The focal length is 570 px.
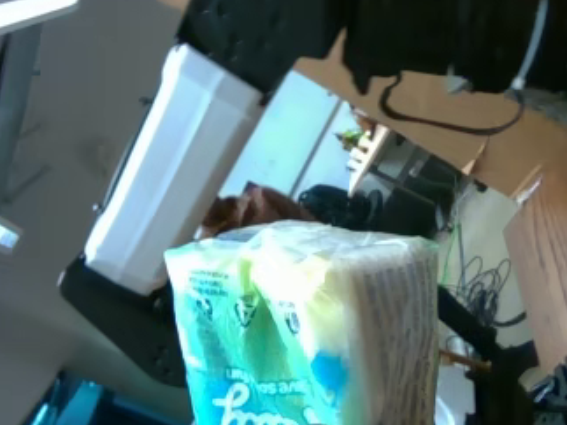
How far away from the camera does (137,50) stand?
441.5 cm

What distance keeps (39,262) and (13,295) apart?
1.470ft

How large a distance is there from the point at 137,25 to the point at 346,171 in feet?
5.96

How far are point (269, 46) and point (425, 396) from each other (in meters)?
0.22

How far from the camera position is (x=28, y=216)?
16.689 feet

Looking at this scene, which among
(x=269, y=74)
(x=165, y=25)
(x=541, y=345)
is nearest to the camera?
(x=269, y=74)

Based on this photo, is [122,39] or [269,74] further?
[122,39]

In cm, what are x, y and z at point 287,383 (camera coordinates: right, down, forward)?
(0.1, 3.1, 10.3)

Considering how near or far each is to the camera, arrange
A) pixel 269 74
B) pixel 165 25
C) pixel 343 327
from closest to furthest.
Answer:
pixel 343 327 < pixel 269 74 < pixel 165 25

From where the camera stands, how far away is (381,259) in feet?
0.31

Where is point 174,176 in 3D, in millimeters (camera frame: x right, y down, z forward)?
(-64, -21, 365)

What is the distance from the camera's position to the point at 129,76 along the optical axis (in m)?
4.50

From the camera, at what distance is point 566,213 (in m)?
0.77

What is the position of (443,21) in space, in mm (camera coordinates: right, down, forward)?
(77, -91, 269)

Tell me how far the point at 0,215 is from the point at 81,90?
1.29 m

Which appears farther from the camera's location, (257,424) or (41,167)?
(41,167)

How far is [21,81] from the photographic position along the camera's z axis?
4.53 metres

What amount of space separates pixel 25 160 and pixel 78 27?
1.18 m

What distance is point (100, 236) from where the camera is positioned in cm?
40.4

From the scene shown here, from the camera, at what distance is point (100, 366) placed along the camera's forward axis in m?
5.54

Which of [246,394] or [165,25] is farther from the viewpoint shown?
[165,25]

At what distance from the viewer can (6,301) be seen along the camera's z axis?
539.3 cm

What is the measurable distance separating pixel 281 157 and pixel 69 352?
113.29 inches
